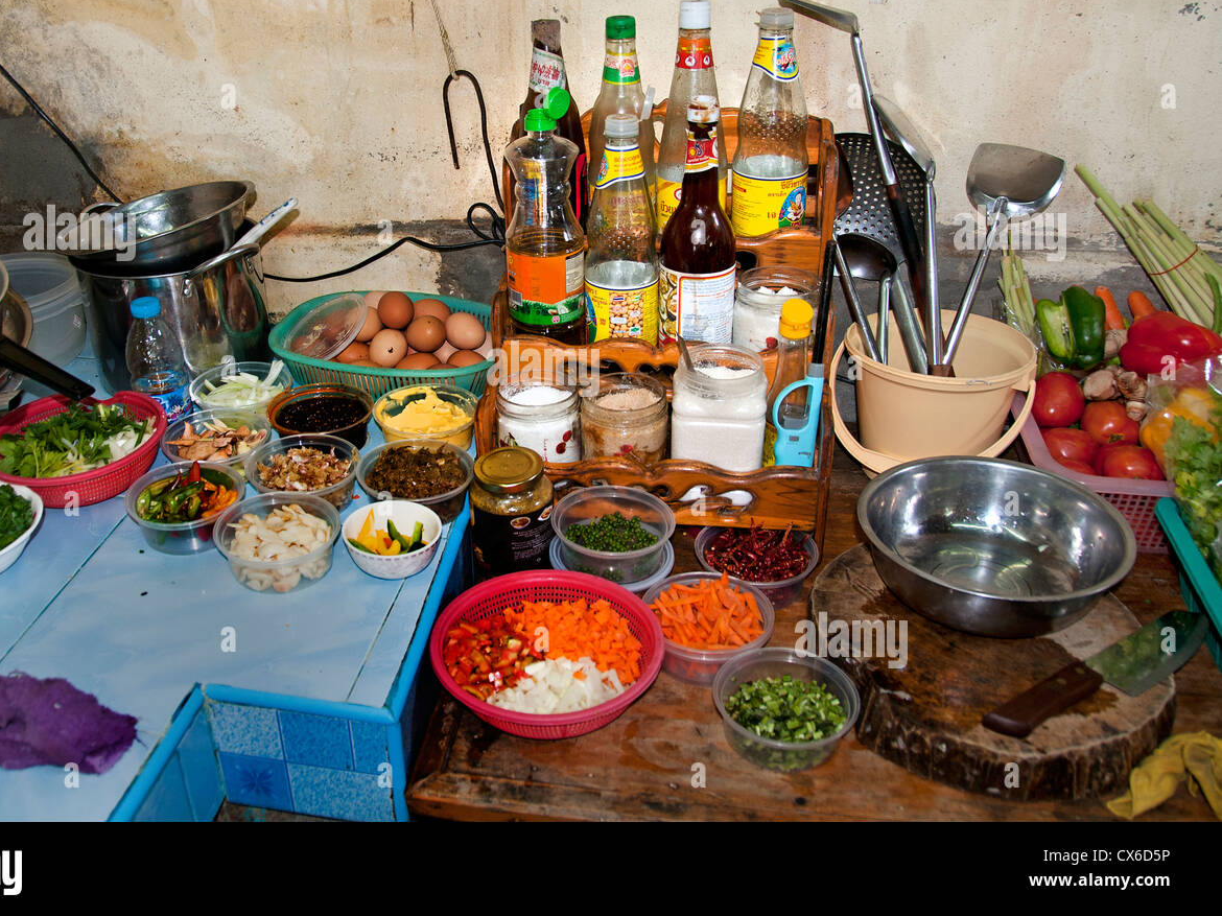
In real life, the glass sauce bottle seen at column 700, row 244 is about 0.26 meters long.
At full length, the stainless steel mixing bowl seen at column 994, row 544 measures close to 0.27 meters.
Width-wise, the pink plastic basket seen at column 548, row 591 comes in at 0.23 meters.
